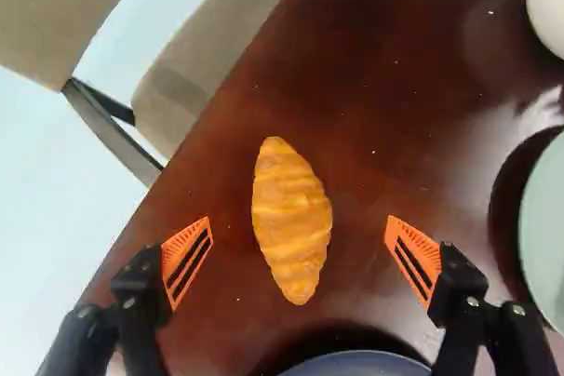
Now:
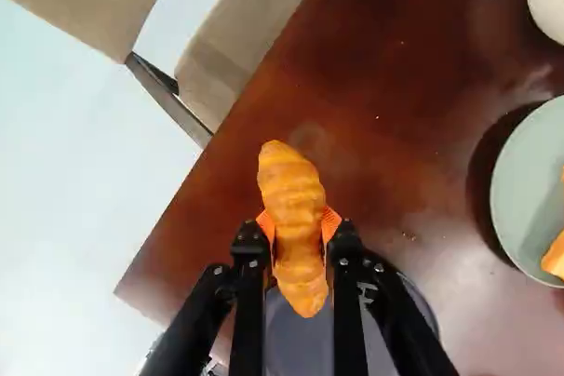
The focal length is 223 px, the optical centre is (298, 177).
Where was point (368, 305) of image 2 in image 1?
on the gripper
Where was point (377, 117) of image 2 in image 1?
[372, 151]
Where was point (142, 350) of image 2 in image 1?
out of view
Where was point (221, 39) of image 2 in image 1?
[186, 63]
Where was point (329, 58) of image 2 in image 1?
[309, 79]
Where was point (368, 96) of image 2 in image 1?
[359, 124]
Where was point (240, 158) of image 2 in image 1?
[192, 211]
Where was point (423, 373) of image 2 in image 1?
on the gripper
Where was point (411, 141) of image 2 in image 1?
[416, 179]
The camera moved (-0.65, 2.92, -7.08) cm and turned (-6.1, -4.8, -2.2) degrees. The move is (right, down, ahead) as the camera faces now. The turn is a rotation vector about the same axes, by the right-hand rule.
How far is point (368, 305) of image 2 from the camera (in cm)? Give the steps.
In image 1: it moves with the camera, so can't triangulate
Depth by eye ~ 12.2 cm
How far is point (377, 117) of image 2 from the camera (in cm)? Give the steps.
In image 1: (372, 151)
Lens distortion: small
Without the rotation = (372, 151) rotated by (6.1, 4.8, 2.2) degrees = (396, 129)
Disparity in x = 396 - 377 = 19 px
Pixels from centre = 396 - 298 = 98 px
Depth = (focal length * move right - pixels from centre * move ahead) / disparity = (223 * (-0.65) - 98 * (-7.08)) / 19 = (-144.95 - (-693.84)) / 19 = 548.89 / 19 = 28.9 cm
